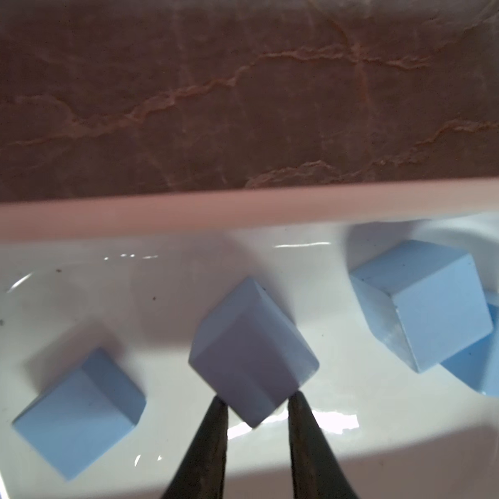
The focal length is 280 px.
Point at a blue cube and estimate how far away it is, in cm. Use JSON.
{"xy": [80, 418], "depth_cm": 9.6}
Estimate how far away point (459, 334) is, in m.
0.09
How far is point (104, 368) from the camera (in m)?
0.10
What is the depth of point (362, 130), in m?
0.11
